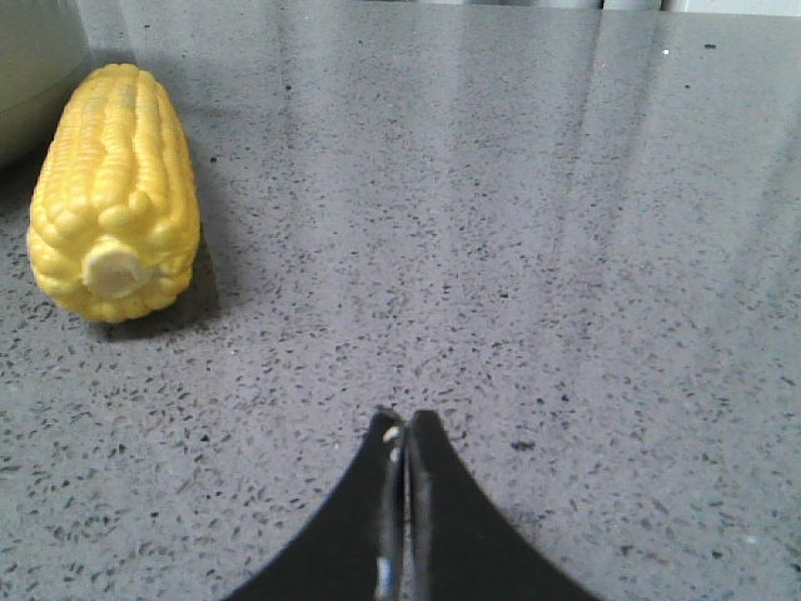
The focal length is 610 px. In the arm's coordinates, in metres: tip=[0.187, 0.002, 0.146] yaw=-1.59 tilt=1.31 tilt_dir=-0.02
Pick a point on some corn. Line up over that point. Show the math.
Corn: at (115, 215)
Going straight down, the gripper lands at: (410, 563)
Gap right in the picture ≈ -0.080 m
Gap up in the picture ≈ 0.075 m
Picture right, in the arm's axes = (cos(yaw), sin(yaw)) = (cos(-1.59), sin(-1.59)) = (-0.019, -1.000)
Picture up, in the arm's axes = (-sin(yaw), cos(yaw)) = (1.000, -0.019)
Move = gap right · picture right + gap up · picture up = -0.080 · (-0.019, -1.000) + 0.075 · (1.000, -0.019) = (0.077, 0.079) m
Target = tip + move = (0.187, 0.002) + (0.077, 0.079) = (0.264, 0.081) m
Distance to move = √(0.077² + 0.079²) = 0.110 m
Already lined up (within 0.02 m)? 0.110 ≥ 0.02, so no
